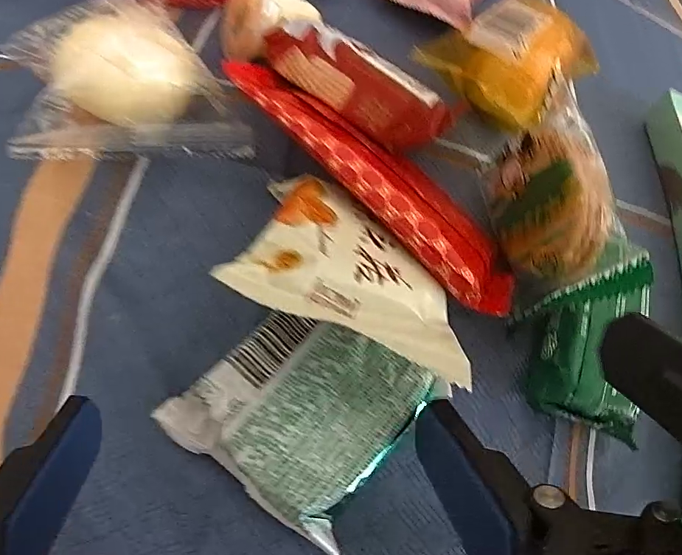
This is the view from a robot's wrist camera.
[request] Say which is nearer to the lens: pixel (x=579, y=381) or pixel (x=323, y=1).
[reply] Pixel (x=579, y=381).
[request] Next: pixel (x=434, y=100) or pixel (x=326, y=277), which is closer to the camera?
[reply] Pixel (x=326, y=277).
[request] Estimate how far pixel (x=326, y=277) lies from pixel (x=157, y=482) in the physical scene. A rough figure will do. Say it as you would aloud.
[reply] Nine centimetres.
